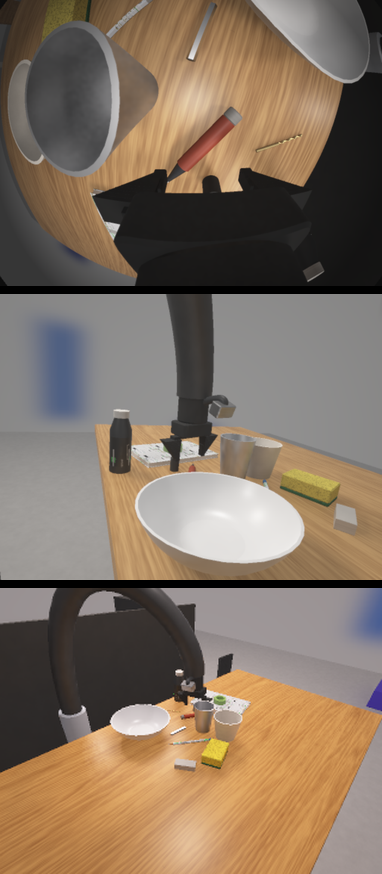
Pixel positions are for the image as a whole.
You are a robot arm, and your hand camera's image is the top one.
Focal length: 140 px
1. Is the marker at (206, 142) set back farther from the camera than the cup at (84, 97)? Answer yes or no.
Yes
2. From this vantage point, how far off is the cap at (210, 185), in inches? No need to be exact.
5in
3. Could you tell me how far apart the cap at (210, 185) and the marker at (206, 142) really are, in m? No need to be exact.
0.04m
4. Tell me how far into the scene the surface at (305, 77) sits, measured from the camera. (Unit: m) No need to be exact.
0.11m
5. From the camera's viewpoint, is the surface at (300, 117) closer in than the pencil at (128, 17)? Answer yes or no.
No
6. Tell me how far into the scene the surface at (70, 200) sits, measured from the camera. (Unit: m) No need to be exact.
0.19m
